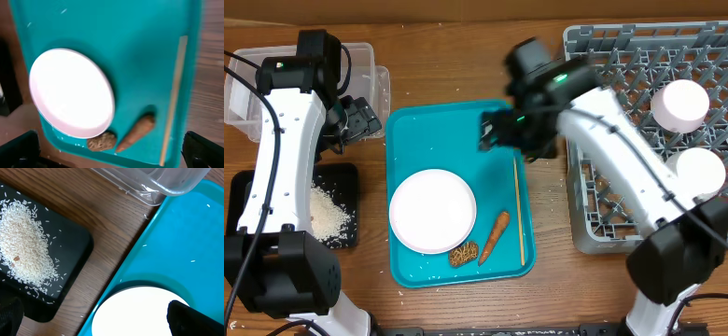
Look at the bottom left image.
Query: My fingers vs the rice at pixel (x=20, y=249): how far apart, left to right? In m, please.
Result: 0.133 m left
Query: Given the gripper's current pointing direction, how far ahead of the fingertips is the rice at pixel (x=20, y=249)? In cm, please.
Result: 17.2 cm
